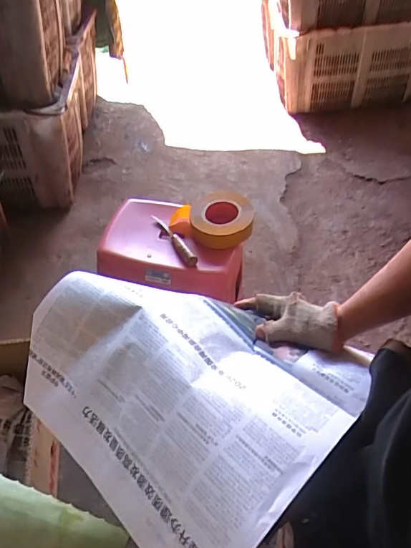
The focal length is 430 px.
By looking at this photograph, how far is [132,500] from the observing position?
438 mm

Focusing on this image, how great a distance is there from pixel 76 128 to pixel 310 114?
4.260 feet

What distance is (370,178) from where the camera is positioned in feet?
5.641

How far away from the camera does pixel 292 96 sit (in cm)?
218.6

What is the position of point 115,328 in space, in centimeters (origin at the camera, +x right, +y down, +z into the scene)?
(-11.0, 6.7, 52.4)

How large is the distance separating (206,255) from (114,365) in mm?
462

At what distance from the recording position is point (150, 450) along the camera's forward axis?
0.437 meters

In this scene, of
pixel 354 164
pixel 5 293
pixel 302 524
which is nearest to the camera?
pixel 302 524

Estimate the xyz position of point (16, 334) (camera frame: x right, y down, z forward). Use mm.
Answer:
(-494, 158, 1119)

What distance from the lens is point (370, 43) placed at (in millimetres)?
2073

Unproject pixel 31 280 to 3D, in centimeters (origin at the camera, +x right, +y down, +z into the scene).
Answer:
(-48.7, 1.7, 119.8)

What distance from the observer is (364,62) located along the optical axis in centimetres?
212.8

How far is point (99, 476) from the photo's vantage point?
1.555ft

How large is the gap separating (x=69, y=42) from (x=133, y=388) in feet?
4.849

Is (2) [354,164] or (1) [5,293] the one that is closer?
(1) [5,293]

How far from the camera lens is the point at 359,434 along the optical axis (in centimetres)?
45.0

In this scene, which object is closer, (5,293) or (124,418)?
(124,418)

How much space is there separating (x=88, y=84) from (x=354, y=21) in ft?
4.301

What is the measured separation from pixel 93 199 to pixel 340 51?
4.709 feet

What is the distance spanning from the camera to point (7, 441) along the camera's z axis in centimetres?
65.0

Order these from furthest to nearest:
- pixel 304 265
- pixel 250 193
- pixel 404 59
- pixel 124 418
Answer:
1. pixel 404 59
2. pixel 250 193
3. pixel 304 265
4. pixel 124 418

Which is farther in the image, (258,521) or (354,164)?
(354,164)

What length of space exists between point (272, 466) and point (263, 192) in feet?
4.415
